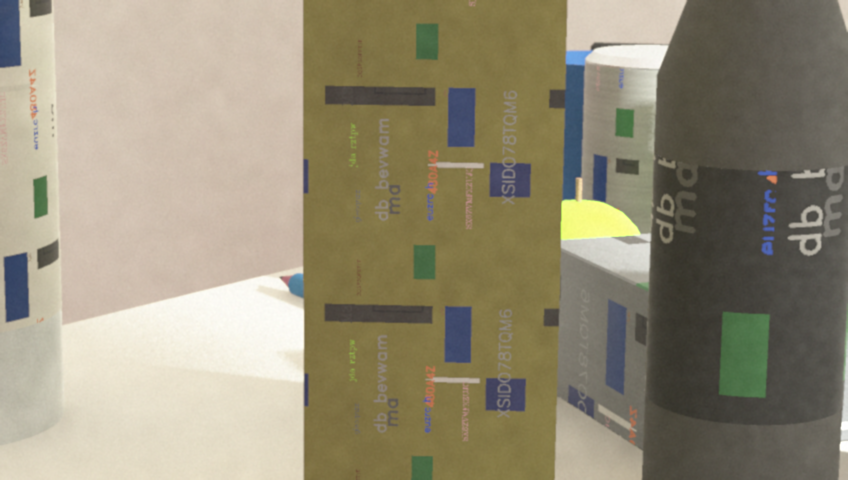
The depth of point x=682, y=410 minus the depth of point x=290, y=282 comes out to -31.0 cm.
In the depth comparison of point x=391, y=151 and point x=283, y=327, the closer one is point x=391, y=151.
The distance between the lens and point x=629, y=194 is 87.4 cm.
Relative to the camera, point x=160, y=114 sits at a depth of 414.8 cm.
